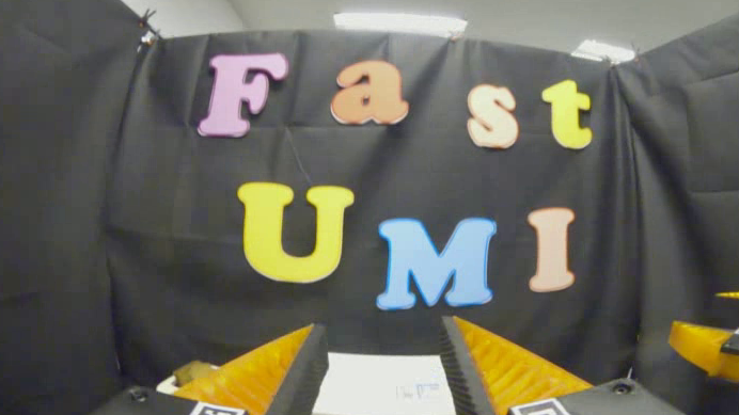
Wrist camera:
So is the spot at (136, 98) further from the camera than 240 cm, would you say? no
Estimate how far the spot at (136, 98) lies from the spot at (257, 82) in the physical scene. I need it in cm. 48.5
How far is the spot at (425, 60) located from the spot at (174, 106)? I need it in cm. 89.2
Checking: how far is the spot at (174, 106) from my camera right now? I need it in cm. 100.8
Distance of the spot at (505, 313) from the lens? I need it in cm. 104.3
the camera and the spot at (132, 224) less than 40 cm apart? no
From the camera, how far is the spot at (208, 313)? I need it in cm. 96.3
